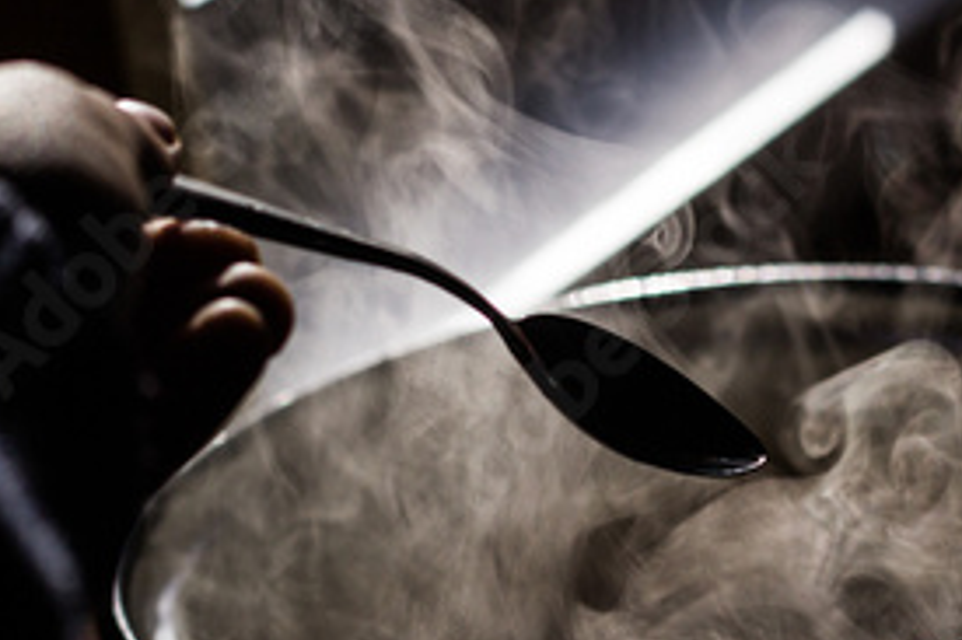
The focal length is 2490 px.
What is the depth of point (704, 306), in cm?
67.3
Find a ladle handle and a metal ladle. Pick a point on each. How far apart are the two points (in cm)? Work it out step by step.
Ladle handle: pixel (323, 243), depth ≈ 56.7 cm
Metal ladle: pixel (540, 344), depth ≈ 61.5 cm
Difference across the image ≈ 5.2 cm
Depth difference = 61.5 − 56.7 = 4.8 cm
Straight-line distance = √(difference across the image² + depth difference²) = √(5.2² + 4.8²) = 7.1 cm
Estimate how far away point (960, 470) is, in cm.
66.4
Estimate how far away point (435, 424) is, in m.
0.664
